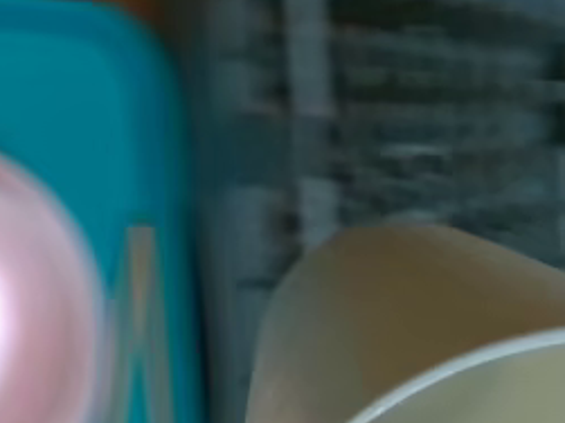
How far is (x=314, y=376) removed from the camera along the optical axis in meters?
0.090

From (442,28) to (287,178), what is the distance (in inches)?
10.10

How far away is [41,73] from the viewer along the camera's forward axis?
34.7cm

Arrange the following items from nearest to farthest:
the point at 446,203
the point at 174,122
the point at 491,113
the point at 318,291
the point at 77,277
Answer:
the point at 318,291, the point at 77,277, the point at 174,122, the point at 446,203, the point at 491,113

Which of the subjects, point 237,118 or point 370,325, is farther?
point 237,118

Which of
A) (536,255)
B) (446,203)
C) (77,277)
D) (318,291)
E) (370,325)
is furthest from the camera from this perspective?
(536,255)

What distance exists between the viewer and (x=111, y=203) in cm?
37.7

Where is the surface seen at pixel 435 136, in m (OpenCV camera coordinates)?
(0.112, -0.054, 0.554)

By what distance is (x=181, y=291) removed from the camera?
398mm

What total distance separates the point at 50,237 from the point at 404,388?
0.274 metres

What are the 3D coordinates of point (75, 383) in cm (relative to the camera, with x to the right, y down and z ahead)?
(-9.8, 8.1, 33.5)

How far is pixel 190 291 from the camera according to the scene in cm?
39.9

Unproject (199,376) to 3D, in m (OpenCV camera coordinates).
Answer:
(-0.047, 0.093, 0.402)

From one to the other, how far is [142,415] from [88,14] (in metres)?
0.210

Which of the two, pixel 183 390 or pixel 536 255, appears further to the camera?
pixel 536 255

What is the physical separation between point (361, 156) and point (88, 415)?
0.244m

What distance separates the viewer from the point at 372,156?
1.648 ft

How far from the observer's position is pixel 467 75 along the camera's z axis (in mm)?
581

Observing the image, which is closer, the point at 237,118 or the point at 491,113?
the point at 237,118

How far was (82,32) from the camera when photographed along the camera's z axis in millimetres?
363

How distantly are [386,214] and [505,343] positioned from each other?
1.469 ft

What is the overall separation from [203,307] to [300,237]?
78mm

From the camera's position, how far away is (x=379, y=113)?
503 millimetres
